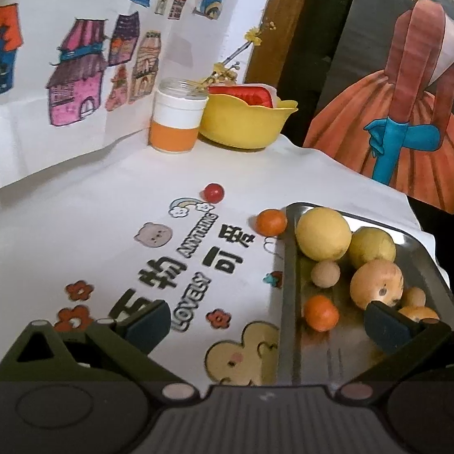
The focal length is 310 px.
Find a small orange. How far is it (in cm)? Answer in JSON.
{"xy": [320, 313], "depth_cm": 22.1}
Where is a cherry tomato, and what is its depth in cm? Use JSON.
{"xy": [214, 192], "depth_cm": 34.7}
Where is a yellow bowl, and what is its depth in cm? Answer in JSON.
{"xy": [246, 125], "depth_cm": 48.6}
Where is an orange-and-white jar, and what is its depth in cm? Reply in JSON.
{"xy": [177, 121], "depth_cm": 41.6}
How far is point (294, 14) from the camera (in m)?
0.539
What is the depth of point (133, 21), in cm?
26.3
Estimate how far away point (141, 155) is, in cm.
40.9
